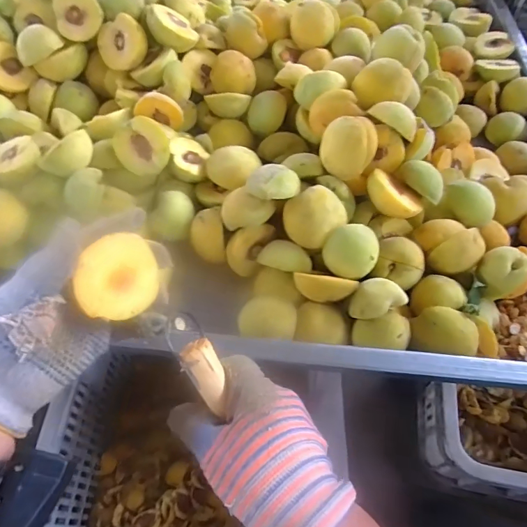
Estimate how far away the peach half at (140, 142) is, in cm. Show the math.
Opposite edges: (140, 116), (140, 176)
Physical size ≈ 6.8 cm
Apparent size = 176 - 116 = 60 px
Focal length ≈ 410 px
Distance = focal length * physical size / apparent size = 410 * 6.8 / 60 = 46.5 cm
